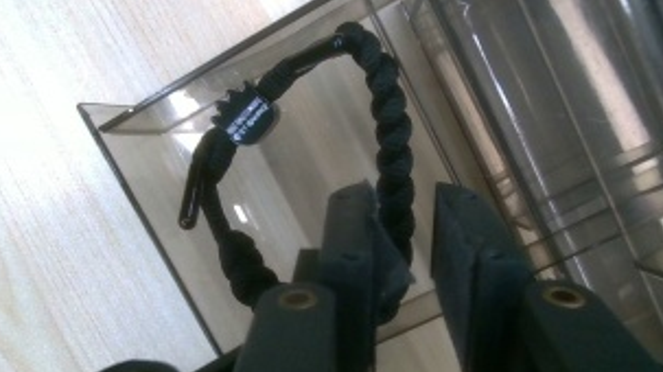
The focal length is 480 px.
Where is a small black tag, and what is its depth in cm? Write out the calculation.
Pixel: (248, 117)
Edges: (227, 97), (265, 134)
Span in the image = √((265 − 227)² + (134 − 97)²) = 53 px
Actual span ≈ 1.0 cm
Depth = focal length × actual span / span in the image = 480 × 1.0 / 53 = 9.1 cm
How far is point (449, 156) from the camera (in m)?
0.156
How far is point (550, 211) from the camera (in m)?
0.160
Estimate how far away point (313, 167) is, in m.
0.157
